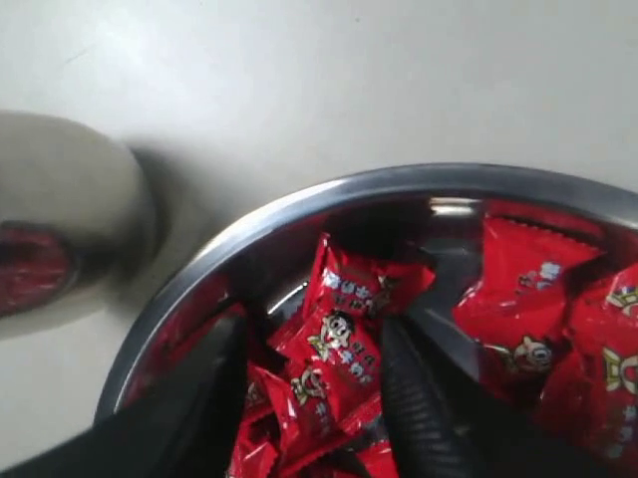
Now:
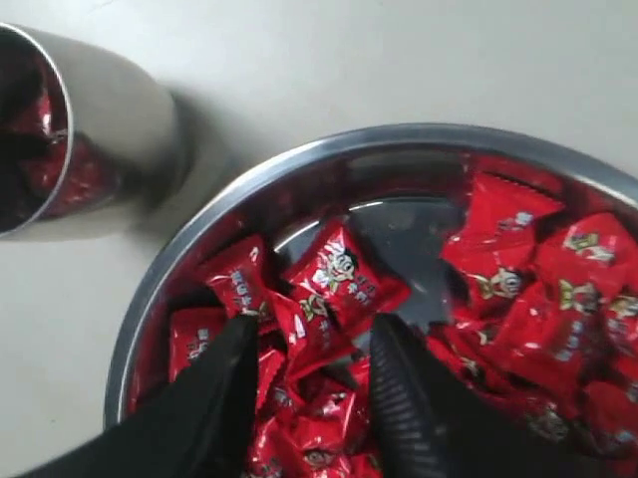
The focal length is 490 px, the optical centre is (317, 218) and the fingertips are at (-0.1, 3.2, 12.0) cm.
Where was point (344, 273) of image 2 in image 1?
[338, 339]
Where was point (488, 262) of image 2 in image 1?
[509, 329]
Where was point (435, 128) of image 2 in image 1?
[436, 170]
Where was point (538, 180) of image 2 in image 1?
[566, 223]
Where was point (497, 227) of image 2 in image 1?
[518, 283]
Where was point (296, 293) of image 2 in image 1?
[287, 369]
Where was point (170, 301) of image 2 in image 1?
[148, 383]
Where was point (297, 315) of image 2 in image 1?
[289, 398]
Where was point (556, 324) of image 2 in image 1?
[602, 410]
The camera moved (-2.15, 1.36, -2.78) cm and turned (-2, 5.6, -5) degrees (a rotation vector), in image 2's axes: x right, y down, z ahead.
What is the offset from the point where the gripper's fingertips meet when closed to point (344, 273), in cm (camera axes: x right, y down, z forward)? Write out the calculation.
Same point in image 1: (338, 339)
Lens distortion: small
Without the rotation = (338, 339) rotated by (2, -5.6, 5) degrees = (280, 320)
Disparity in x = 280 - 344 = -64 px
Pixels from centre = 280 - 317 = -37 px
Depth = (focal length * move right - pixels from centre * move ahead) / disparity = (490 * (-2.15) - (-37) * (-2.78)) / (-64) = (-1053.5 - 102.86) / (-64) = -1156.36 / (-64) = 18.1 cm
Right of the camera = (x - centre x) * depth / focal length = (344 - 317) * 18.1 / 490 = 1.0 cm
Down from the camera = (y - centre y) * depth / focal length = (273 - 218) * 18.1 / 490 = 2.0 cm
From the fingertips = (right, down, depth) - fingertips = (1.0, 2.0, 18.1) - (-0.1, 3.2, 12.0) = (1.1, -1.2, 6.1) cm
Would closing now pinch that exact spot? no
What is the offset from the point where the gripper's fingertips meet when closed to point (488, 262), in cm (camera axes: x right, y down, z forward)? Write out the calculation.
Same point in image 1: (509, 329)
Lens distortion: small
Without the rotation = (509, 329) rotated by (2, -5.6, 5) degrees = (445, 322)
Disparity in y = 322 - 262 = 60 px
Pixels from centre = 322 - 218 = 104 px
Depth = (focal length * move down - pixels from centre * move ahead) / disparity = (490 * 1.36 - 104 * (-2.78)) / 60 = (666.4 - (-289.12)) / 60 = 955.52 / 60 = 15.9 cm
Right of the camera = (x - centre x) * depth / focal length = (488 - 317) * 15.9 / 490 = 5.5 cm
Down from the camera = (y - centre y) * depth / focal length = (262 - 218) * 15.9 / 490 = 1.4 cm
From the fingertips = (right, down, depth) - fingertips = (5.5, 1.4, 15.9) - (-0.1, 3.2, 12.0) = (5.6, -1.8, 3.9) cm
Would closing now pinch that exact spot? no
